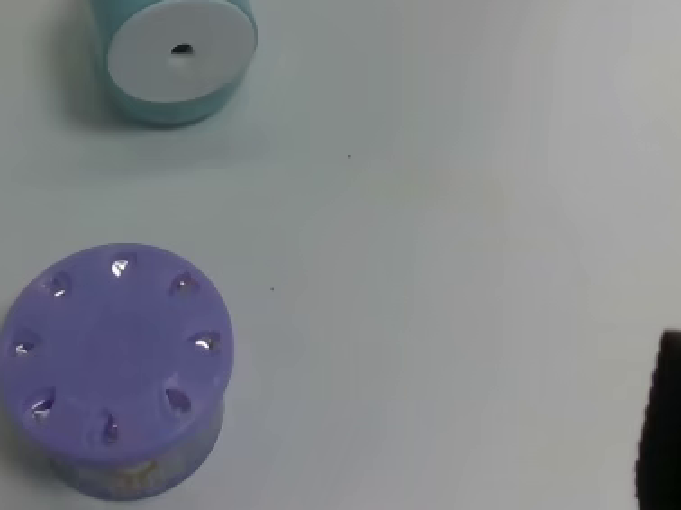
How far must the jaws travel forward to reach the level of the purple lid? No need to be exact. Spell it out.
one hundred ninety-three millimetres
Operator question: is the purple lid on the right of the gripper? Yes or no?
no
